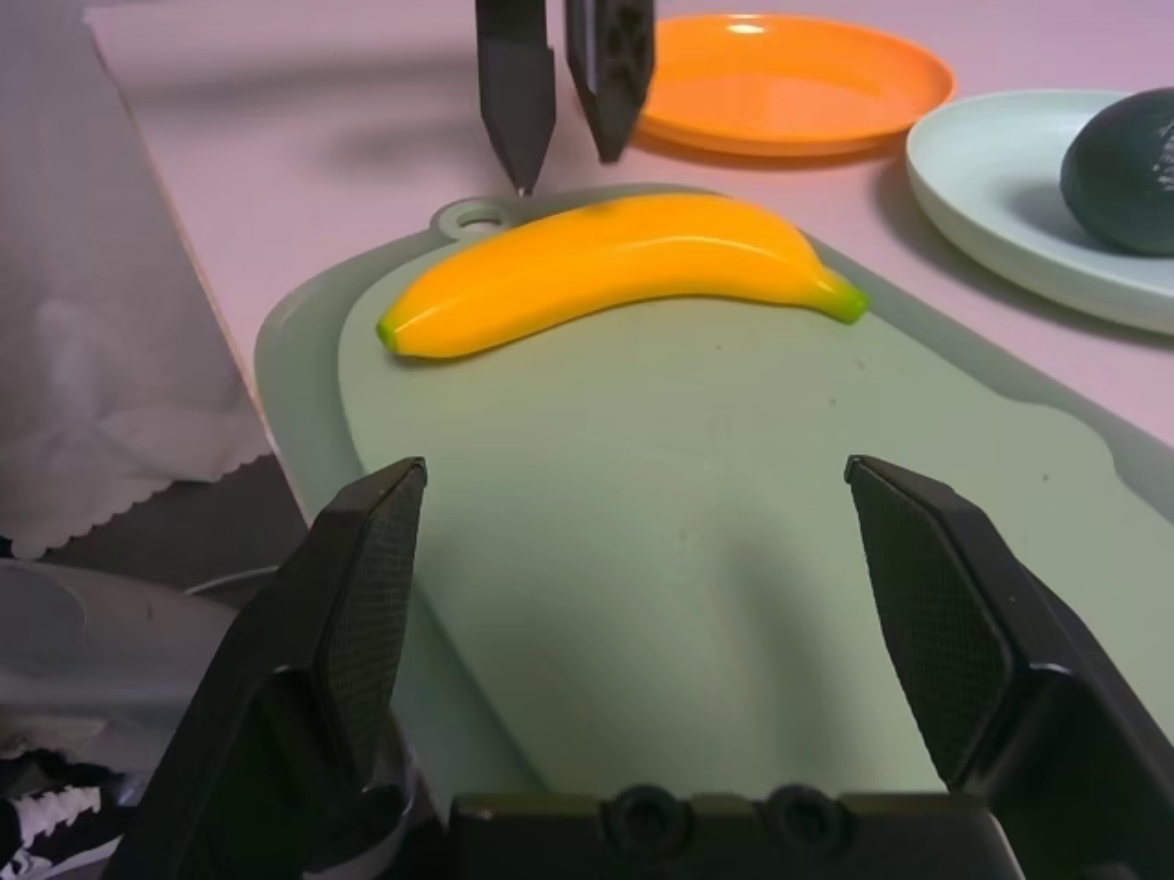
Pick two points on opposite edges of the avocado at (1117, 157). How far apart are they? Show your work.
Actual size ≈ 4.8 cm
Endpoints: (1117, 103), (1117, 244)
Size in pixels = 244 - 103 = 141 px
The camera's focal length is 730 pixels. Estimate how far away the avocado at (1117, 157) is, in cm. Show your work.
Distance from the camera = focal length · actual size / size in pixels = 730 · 4.8 / 141 = 24.9 cm
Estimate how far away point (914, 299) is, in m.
0.26
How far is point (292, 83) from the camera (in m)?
0.42
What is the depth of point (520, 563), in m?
0.18
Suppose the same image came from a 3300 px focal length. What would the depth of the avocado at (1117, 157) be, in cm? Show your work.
Distance from the camera = focal length · actual size / size in pixels = 3300 · 4.8 / 141 = 112.3 cm
